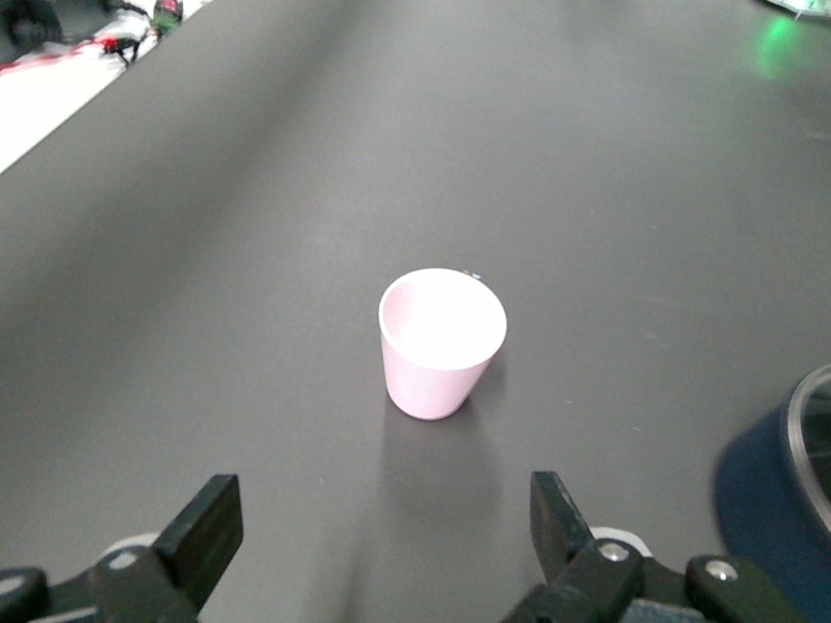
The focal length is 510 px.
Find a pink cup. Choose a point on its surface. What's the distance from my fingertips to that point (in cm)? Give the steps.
Where the fingertips would meet: pixel (388, 507), depth ≈ 16.4 cm
Pink cup: pixel (443, 343), depth ≈ 34.7 cm
Forward = object depth − fingertip depth = 34.7 − 16.4 = 18.3 cm
Right of the fingertips ≈ 2.7 cm
Down from the fingertips ≈ -4.4 cm
Total distance = √(forward² + right² + down²) = √(18.3² + 2.7² + (-4.4)²) = 19.0 cm
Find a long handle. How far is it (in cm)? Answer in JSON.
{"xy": [779, 505], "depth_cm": 27.8}
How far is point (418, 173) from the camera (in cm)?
51.2
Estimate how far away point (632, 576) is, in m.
0.10
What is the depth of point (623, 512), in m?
0.32
